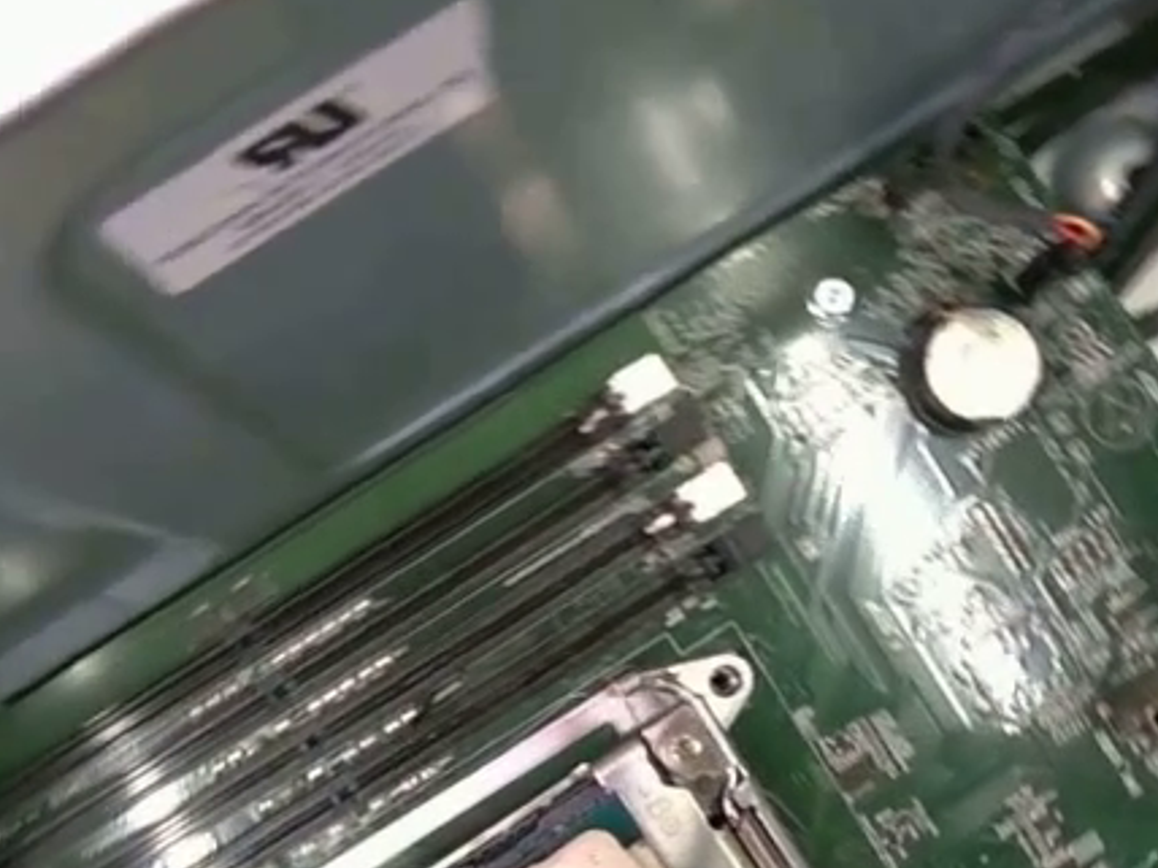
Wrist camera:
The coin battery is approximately 2.2 cm in width.
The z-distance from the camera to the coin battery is 18.2 cm.
